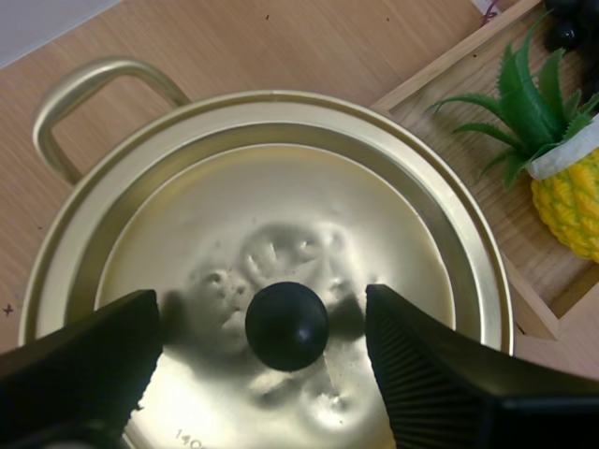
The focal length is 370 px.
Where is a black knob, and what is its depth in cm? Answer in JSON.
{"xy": [287, 325], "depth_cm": 10.1}
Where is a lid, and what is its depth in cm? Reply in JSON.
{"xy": [282, 196], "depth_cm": 13.7}
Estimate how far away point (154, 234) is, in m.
0.13
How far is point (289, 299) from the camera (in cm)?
10.4
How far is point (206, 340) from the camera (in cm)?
12.4
